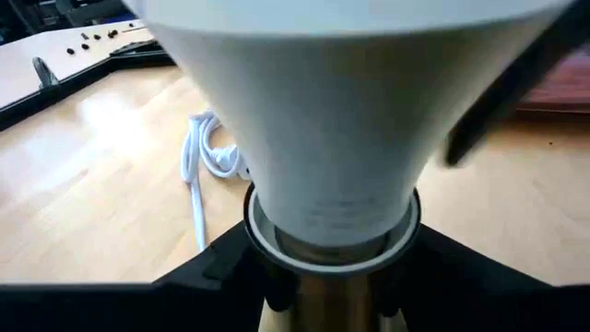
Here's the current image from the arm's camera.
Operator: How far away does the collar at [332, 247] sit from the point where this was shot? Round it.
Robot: 3 inches
